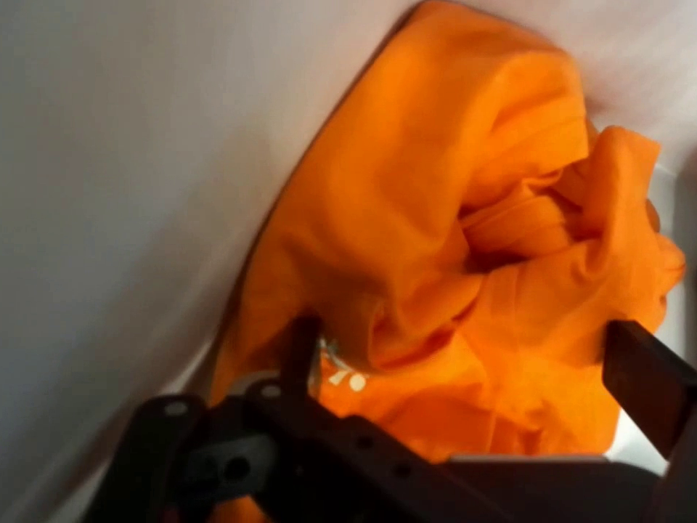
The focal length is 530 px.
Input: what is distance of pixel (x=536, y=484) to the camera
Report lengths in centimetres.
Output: 8.9 cm
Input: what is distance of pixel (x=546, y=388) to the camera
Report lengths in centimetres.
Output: 15.2 cm
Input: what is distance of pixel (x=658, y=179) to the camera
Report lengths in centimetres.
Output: 18.9 cm
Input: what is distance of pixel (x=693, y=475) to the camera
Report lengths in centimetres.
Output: 8.0 cm
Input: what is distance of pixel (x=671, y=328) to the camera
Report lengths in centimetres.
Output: 17.6 cm
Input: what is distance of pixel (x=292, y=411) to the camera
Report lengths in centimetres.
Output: 10.8 cm
